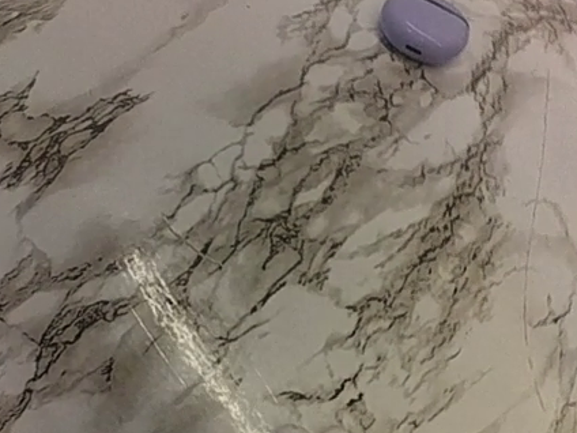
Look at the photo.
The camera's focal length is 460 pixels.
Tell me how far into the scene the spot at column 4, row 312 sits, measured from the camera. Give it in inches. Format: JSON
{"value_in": 5.5}

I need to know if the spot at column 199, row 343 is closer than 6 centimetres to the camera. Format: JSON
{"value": false}

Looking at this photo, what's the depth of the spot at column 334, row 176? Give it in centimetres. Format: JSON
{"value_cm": 18.7}

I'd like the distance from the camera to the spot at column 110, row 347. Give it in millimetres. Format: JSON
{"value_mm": 143}

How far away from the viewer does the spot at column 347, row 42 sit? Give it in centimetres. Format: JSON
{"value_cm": 22.5}

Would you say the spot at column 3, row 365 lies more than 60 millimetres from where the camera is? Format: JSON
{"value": true}

